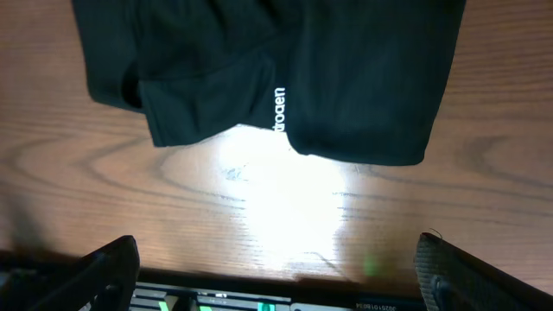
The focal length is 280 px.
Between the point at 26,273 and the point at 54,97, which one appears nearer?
the point at 54,97

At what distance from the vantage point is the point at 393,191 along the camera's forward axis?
286mm

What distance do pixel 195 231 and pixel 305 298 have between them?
0.161m

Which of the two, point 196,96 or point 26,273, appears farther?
point 26,273

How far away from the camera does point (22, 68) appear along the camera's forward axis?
302 mm

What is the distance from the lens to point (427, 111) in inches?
8.51

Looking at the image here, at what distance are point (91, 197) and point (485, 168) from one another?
0.450 meters

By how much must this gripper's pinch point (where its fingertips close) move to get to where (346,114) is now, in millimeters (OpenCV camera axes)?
(58, -66, 128)

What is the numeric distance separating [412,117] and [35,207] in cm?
48.3

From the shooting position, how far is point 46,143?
1.111 ft

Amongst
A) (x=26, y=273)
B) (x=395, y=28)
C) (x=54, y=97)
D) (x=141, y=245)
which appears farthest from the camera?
(x=26, y=273)

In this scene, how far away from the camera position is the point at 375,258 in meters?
0.323

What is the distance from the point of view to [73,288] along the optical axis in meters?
0.065

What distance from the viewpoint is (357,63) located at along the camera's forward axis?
0.212 metres

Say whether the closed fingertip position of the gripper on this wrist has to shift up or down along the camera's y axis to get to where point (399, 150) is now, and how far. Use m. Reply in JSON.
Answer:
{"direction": "up", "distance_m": 0.038}

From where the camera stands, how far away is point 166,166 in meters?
0.322

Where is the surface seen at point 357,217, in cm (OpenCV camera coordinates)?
(9.1, 6.9, 30.6)

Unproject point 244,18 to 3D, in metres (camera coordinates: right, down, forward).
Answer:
(-0.024, -0.112, 0.232)

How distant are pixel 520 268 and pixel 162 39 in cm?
42.4

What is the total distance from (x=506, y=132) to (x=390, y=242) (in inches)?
6.09

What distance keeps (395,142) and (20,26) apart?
14.93 inches

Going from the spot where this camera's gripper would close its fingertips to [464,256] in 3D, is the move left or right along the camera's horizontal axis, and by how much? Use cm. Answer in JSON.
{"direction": "right", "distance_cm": 5.1}

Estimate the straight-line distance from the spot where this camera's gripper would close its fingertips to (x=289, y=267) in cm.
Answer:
27.8

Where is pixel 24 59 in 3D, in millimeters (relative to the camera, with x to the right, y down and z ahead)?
(-267, -102, 297)

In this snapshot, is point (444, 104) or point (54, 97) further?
point (54, 97)

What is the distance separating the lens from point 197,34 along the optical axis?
0.236m

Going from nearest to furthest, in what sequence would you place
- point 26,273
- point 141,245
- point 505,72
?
point 505,72 < point 141,245 < point 26,273
